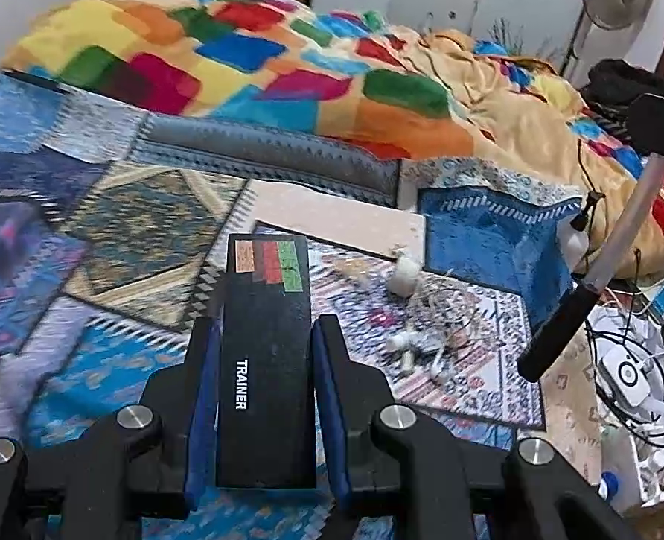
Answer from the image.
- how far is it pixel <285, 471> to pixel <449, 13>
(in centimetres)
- 196.7 centimetres.
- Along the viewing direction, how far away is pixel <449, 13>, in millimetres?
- 1649 millimetres.
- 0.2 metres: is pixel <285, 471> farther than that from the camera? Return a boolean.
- False
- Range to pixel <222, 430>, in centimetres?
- 10.4 centimetres.
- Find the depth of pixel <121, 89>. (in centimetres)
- 63.8 centimetres.
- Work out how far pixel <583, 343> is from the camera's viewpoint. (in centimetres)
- 46.7 centimetres.
